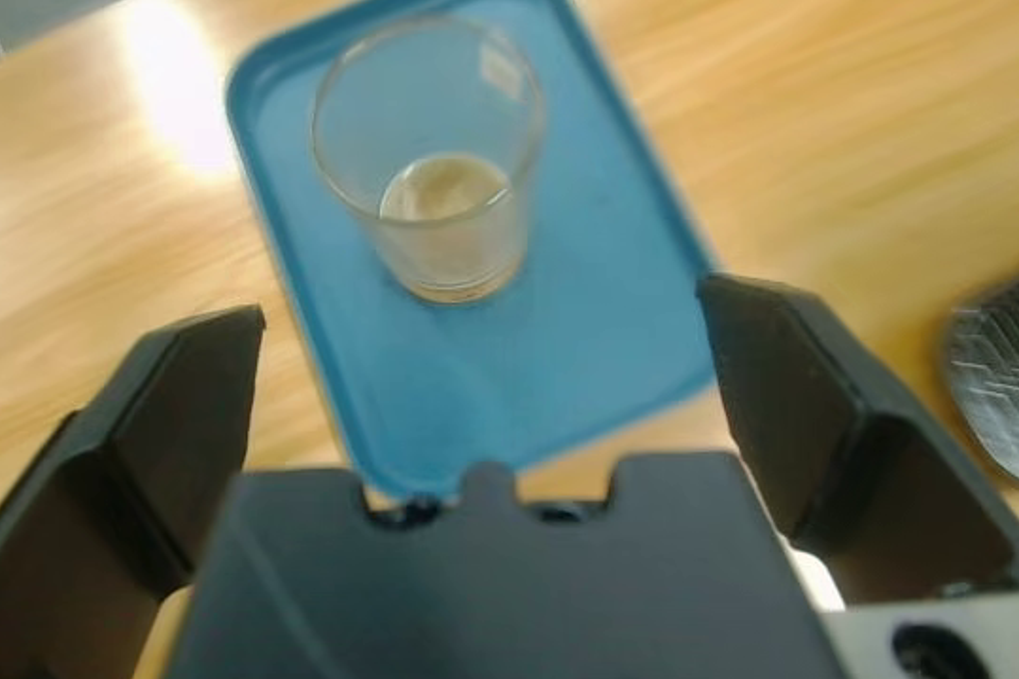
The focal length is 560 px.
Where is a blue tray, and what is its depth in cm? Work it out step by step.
Pixel: (590, 343)
Opposite edges: (291, 296), (651, 149)
Span in the image = √((651 − 291)² + (296 − 149)²) = 389 px
Real span ≈ 17.1 cm
Distance from the camera = focal length × real span ÷ span in the image = 560 × 17.1 ÷ 389 = 24.6 cm
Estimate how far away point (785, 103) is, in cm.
25.4
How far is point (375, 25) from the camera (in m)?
0.273
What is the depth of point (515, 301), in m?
0.243
